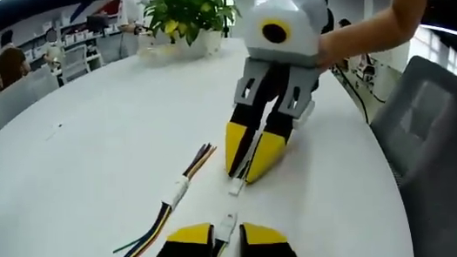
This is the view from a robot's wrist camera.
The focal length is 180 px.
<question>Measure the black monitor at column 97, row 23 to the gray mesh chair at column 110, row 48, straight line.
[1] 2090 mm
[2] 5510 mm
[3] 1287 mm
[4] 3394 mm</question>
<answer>1</answer>
